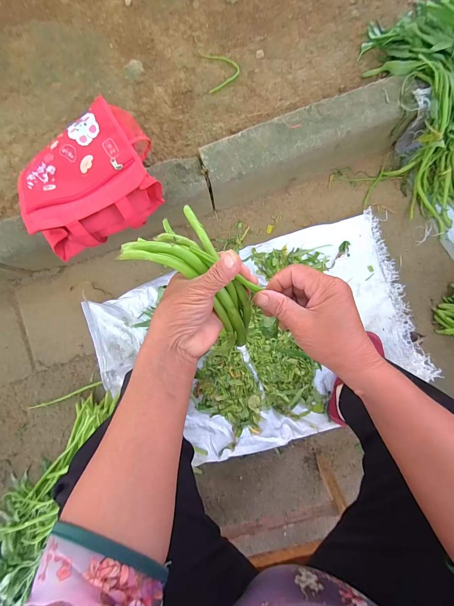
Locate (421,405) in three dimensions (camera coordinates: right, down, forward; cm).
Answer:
(15.9, 8.4, 22.9)

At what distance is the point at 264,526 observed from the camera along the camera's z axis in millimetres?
583

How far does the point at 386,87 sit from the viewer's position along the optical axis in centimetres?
59.9

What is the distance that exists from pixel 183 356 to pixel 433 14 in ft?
2.800

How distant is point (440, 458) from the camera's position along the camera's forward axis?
0.727 ft

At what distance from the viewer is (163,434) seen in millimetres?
241

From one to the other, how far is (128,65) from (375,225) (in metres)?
0.711

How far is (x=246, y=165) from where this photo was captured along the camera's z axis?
0.606 meters

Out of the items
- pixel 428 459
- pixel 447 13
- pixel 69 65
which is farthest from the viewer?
pixel 69 65

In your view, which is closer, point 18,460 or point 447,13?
point 447,13

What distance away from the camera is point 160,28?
2.198ft

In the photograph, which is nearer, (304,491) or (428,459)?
(428,459)

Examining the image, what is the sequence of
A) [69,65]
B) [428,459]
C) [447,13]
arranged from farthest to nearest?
[69,65] → [447,13] → [428,459]

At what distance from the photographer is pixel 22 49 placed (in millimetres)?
673

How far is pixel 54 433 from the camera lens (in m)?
0.714

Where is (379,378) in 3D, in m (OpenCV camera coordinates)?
(0.128, 0.063, 0.234)

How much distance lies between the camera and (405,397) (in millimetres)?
229

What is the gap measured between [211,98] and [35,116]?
16.29 inches

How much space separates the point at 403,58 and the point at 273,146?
1.108 feet

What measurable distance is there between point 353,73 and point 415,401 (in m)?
0.747

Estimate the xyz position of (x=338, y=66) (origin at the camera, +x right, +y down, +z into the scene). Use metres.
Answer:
(0.257, -0.548, 0.649)

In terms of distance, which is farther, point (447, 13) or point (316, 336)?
point (447, 13)

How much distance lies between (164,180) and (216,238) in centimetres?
19.4
